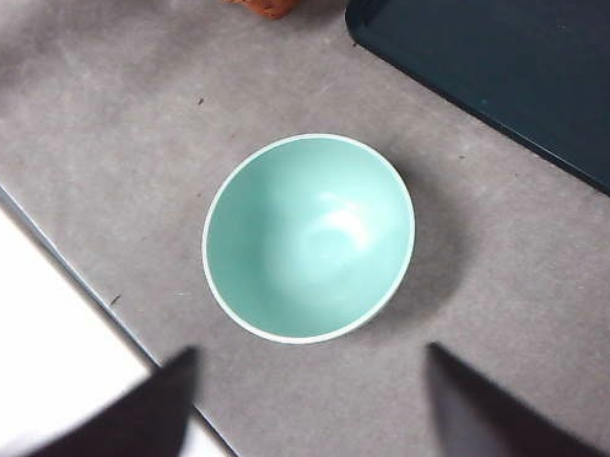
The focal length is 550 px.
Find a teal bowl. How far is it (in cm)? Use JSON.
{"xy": [309, 237], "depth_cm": 35.1}
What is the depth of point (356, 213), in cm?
34.2
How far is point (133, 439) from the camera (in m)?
0.086
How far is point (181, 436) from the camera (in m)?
0.108
